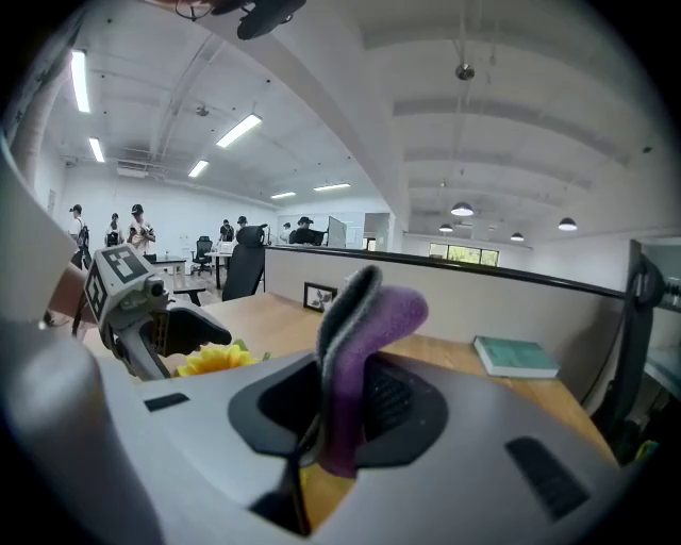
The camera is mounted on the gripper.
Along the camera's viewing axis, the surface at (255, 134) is 271 centimetres out.
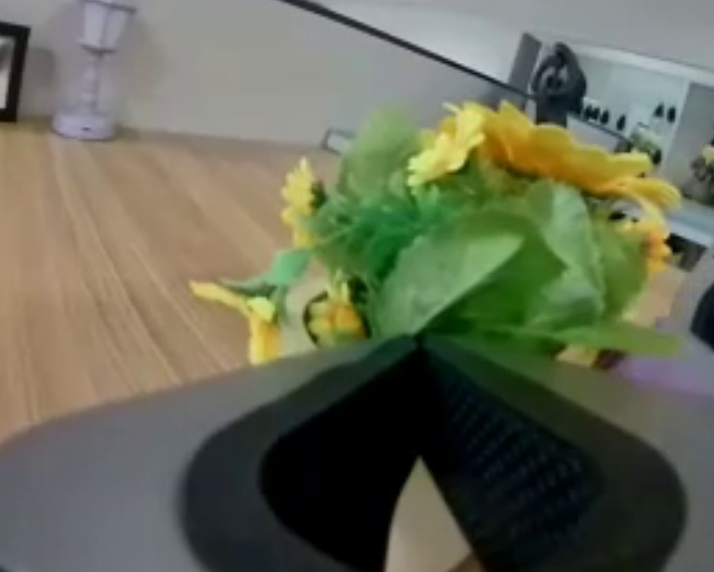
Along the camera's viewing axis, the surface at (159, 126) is 55 centimetres out.
